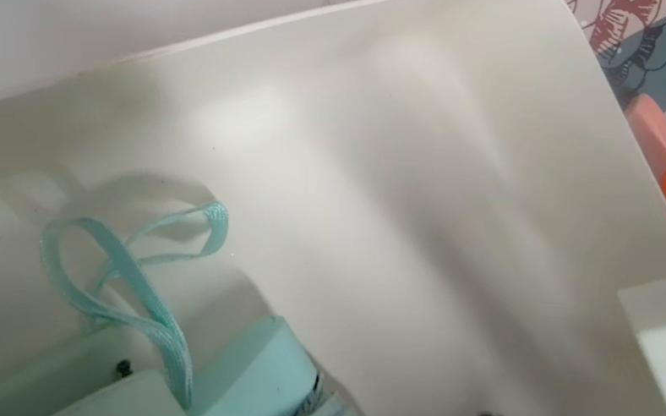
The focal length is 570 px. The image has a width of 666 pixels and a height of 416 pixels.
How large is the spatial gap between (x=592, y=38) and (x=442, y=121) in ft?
0.99

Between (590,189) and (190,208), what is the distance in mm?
240

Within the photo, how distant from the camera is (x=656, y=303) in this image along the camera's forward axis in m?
0.16

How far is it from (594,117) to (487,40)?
7.0cm

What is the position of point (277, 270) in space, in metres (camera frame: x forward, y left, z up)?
(0.240, 0.025, -0.023)

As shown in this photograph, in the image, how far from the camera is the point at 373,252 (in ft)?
0.93

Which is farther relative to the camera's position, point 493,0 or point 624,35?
point 624,35

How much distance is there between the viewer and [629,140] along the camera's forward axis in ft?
1.09

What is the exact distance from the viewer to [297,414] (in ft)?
0.63

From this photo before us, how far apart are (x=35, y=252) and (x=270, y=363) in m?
0.08

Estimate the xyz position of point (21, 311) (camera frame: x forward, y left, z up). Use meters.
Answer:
(0.167, 0.096, -0.030)

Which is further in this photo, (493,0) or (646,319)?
(493,0)

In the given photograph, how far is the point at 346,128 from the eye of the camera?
294mm

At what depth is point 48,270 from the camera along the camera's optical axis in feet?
0.55

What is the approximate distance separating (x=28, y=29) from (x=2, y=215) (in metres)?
0.07

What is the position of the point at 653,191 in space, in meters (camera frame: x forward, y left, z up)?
(0.333, -0.163, 0.012)

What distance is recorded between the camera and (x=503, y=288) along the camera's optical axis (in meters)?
0.35

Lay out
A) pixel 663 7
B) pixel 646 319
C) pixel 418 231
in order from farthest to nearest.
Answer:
pixel 663 7
pixel 418 231
pixel 646 319

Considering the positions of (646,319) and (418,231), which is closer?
(646,319)

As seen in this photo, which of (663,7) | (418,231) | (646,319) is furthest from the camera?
(663,7)

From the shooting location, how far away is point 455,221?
339 millimetres

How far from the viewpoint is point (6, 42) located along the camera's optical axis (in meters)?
0.18

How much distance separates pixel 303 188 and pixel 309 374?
0.287 feet
